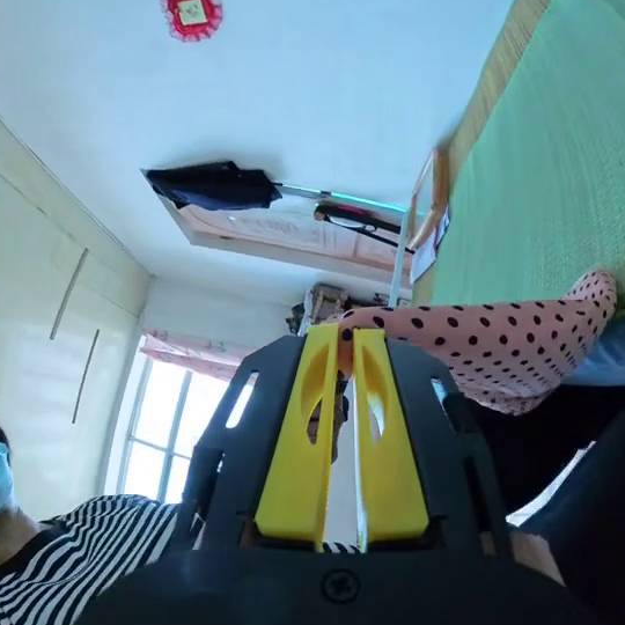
Question: Can you tell how far the surface at column 152, row 448 is from the camera?
Answer: 430 centimeters

Question: Report the point-to-point distance between the surface at column 254, row 97 and the surface at column 114, row 161.
Answer: 146 centimeters

Question: Is distance camera to the surface at column 254, row 97 smaller than 240 centimeters? True or false?
Answer: true

Question: The surface at column 389, row 103 — depth?
Answer: 143 centimeters

Question: depth of the surface at column 458, row 193
Answer: 131 centimeters

